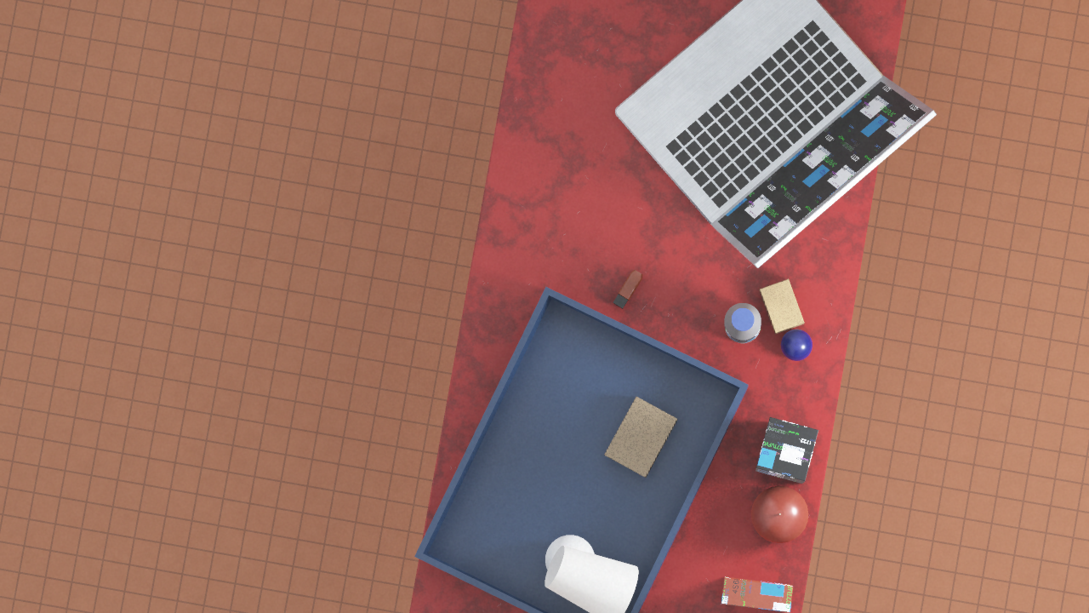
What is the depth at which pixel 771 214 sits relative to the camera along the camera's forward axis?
15.632ft

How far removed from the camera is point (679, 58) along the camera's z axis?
4880 millimetres

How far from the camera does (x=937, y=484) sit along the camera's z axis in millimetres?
5499

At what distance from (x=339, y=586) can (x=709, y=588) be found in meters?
0.881

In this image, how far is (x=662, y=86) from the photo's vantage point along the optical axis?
16.006 feet

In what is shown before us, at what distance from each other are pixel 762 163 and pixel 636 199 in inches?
6.99

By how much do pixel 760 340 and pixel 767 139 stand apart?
273 mm

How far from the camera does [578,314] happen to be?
4873mm

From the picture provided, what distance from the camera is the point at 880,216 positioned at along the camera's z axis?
5.531m

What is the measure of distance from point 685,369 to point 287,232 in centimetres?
94.9

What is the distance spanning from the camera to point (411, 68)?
5.586 metres

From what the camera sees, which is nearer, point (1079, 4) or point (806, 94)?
point (806, 94)

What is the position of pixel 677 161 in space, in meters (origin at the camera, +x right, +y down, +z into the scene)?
(0.180, -0.196, 4.871)

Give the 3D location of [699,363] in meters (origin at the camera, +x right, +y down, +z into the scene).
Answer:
(0.207, 0.075, 4.788)

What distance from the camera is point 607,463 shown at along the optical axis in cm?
485.8

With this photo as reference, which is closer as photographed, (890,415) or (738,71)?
(738,71)
